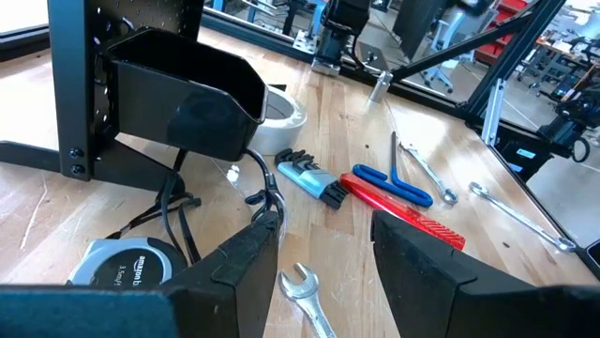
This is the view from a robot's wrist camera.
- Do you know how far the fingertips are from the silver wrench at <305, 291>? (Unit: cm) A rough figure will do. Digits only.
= 13
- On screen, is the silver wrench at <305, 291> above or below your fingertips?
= below
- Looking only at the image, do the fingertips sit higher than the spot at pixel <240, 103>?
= no
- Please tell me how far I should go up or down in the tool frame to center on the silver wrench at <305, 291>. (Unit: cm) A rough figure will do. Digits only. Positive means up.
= -10
